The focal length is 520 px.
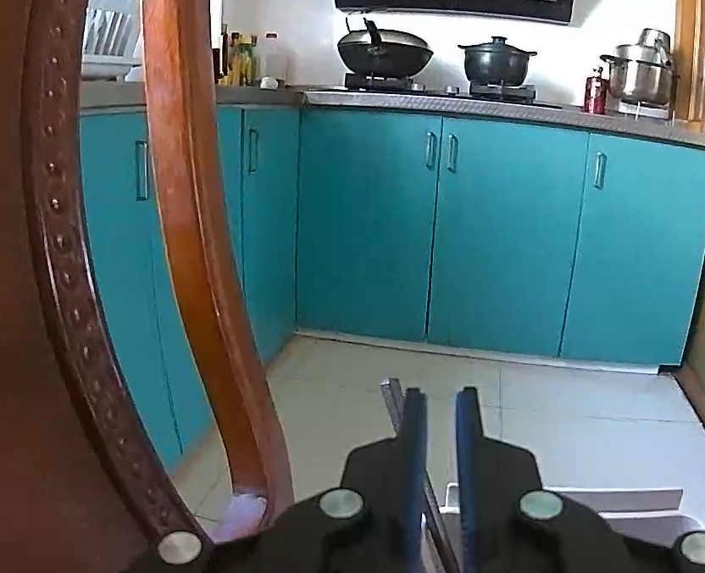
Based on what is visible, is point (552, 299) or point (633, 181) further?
point (552, 299)

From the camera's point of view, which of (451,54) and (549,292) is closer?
(549,292)

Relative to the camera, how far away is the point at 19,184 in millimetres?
155

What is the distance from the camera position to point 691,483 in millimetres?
974

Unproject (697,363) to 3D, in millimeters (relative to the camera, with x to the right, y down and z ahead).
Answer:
(1031, 242, 1314)

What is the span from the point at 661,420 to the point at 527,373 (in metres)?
0.435

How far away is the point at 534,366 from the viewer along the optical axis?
154.0 cm

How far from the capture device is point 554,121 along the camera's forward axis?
50.92 inches

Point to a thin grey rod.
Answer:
[391, 399]

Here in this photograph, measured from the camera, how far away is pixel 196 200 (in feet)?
0.872

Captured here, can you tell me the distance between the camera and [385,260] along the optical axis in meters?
1.552

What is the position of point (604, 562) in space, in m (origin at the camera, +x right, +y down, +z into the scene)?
(0.034, 0.040, 0.060)

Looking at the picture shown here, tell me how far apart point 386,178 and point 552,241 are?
0.510 meters

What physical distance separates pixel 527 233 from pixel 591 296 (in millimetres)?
275

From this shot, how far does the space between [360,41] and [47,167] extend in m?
1.503

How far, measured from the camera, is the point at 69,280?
0.175 meters

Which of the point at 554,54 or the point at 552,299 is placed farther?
the point at 554,54

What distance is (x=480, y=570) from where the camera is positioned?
6.8 cm
